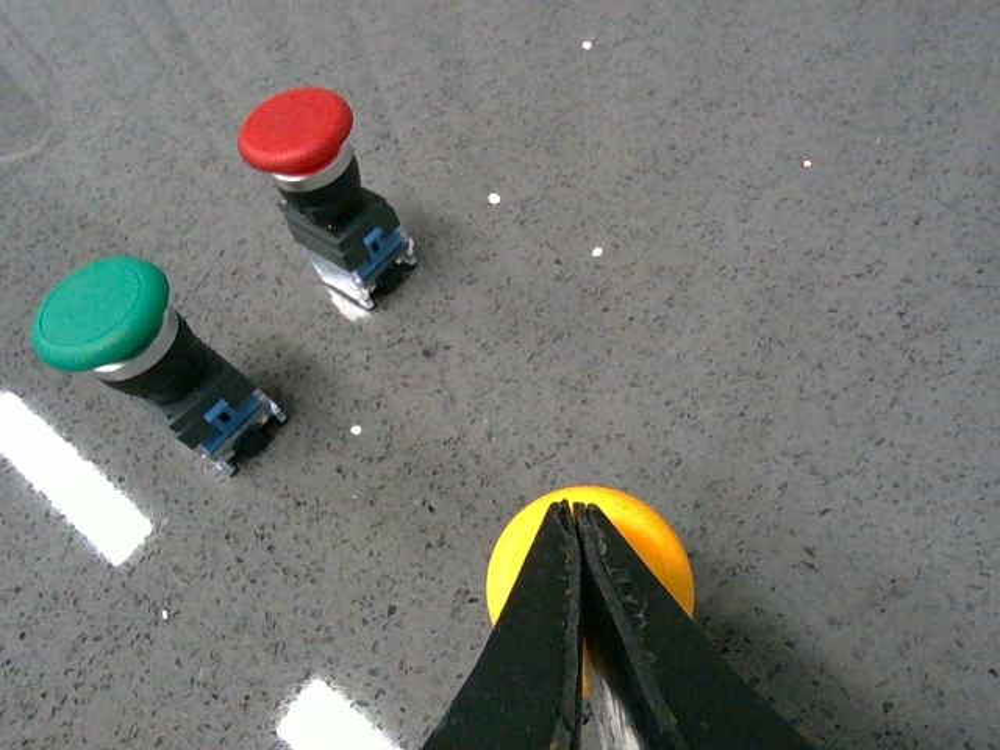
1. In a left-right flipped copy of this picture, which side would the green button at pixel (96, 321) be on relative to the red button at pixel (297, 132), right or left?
Right
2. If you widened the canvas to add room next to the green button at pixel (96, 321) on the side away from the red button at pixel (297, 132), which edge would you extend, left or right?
Left
